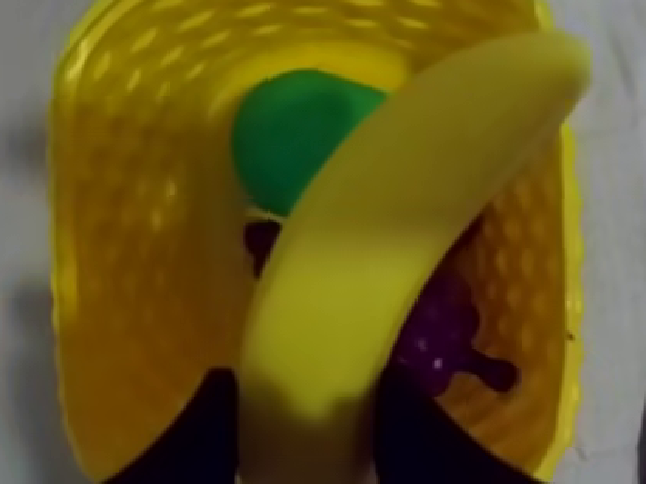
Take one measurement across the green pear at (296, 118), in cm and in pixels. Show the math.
Actual size: about 6.4 cm
Endpoints: (241, 184), (333, 75)
Apparent size = sqrt((333 - 241)^2 + (184 - 75)^2) = 143 px
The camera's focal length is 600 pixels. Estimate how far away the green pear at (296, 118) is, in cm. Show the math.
Depth = focal length * actual size / apparent size = 600 * 6.4 / 143 = 26.9 cm
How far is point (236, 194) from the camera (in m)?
0.29
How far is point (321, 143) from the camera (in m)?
0.25
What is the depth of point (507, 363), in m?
0.23
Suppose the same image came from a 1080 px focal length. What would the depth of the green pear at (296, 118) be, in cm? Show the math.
Depth = focal length * actual size / apparent size = 1080 * 6.4 / 143 = 48.3 cm
